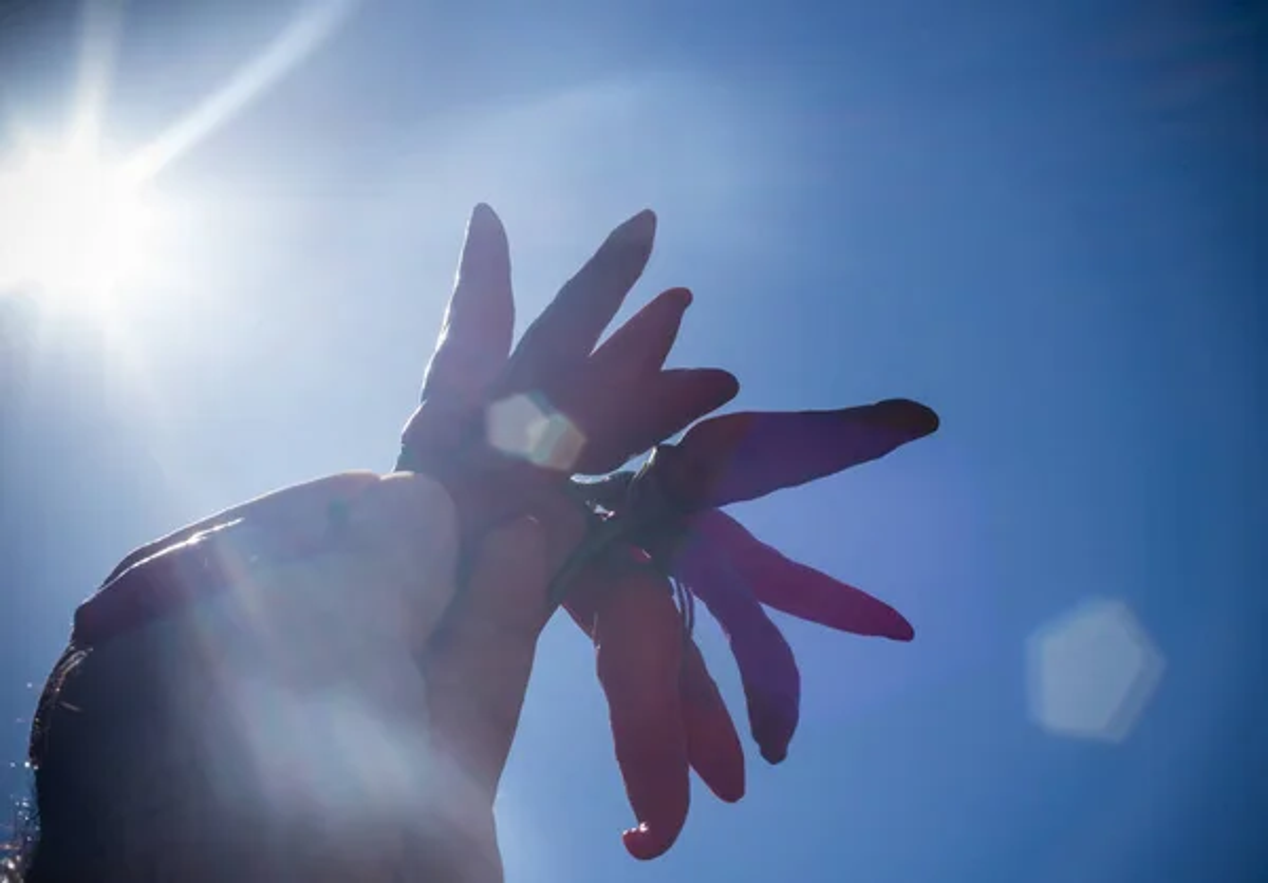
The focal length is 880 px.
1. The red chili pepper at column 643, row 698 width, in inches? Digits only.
0.6
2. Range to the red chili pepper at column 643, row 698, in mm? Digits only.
187
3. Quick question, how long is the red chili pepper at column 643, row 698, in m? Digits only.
0.063
